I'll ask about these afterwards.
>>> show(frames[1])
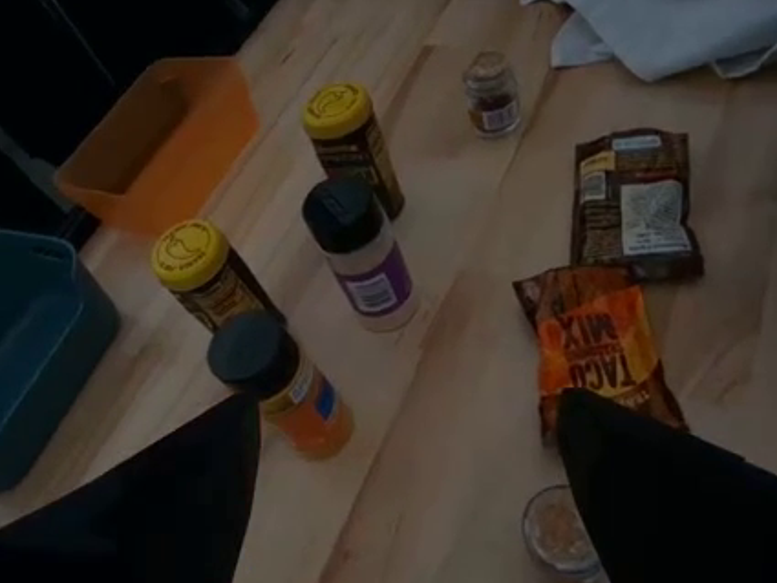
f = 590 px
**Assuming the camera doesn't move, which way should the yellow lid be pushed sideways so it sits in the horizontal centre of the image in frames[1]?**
right

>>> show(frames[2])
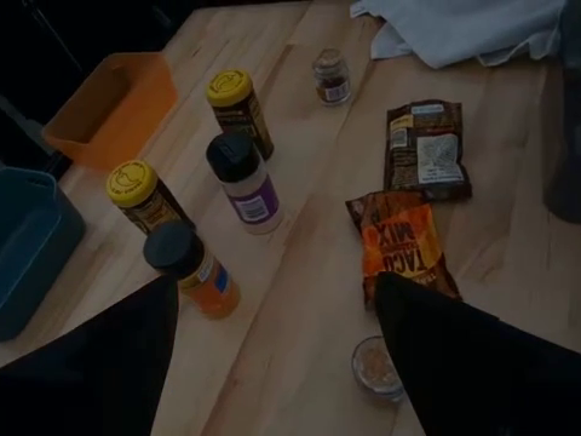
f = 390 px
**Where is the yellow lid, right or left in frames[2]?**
left

